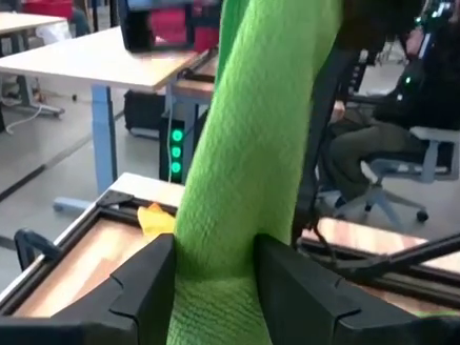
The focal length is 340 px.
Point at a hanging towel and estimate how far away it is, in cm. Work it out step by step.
Location: (228, 167)
Opposite edges: (187, 178), (295, 196)
Size in the image = sqrt((295 - 187)^2 + (196 - 178)^2) = 109 px
Physical size ≈ 3.3 cm
Distance = focal length * physical size / size in the image = 340 * 3.3 / 109 = 10.3 cm
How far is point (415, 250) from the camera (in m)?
0.532
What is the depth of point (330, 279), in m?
0.073
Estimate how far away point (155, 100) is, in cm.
296.6
